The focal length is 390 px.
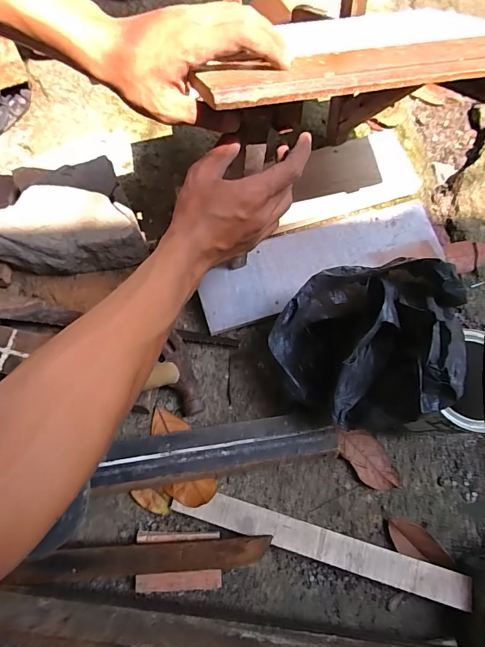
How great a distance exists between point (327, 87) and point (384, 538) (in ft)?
1.608

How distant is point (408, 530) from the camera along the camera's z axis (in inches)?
18.63

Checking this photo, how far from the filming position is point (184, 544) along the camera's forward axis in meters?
0.426

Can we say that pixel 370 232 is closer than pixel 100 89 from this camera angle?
Yes

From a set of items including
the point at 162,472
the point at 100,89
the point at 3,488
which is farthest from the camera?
the point at 100,89

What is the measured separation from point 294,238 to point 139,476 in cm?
38.7

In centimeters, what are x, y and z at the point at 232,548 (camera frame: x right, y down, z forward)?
(-1.1, 25.4, 42.3)

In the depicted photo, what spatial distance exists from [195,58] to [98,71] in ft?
0.258

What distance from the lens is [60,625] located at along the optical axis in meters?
0.380

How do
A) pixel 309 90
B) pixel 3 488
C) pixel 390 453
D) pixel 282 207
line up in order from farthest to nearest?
pixel 390 453
pixel 282 207
pixel 309 90
pixel 3 488

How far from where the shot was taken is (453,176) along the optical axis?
2.261ft

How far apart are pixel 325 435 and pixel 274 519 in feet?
0.386

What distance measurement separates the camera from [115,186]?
1.728 ft

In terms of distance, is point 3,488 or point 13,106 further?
point 13,106

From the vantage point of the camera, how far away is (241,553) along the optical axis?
1.380 ft

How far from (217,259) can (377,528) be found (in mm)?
388

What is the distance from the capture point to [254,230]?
357 mm

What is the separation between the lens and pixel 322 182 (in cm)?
60.2

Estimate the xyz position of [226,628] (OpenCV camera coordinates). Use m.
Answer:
(-0.017, 0.319, 0.388)

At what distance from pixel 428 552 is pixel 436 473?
3.75 inches

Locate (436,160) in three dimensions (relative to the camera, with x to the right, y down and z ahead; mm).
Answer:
(339, -285, 715)

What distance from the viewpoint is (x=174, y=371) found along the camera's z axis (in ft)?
1.546

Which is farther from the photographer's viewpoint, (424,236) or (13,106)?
(13,106)
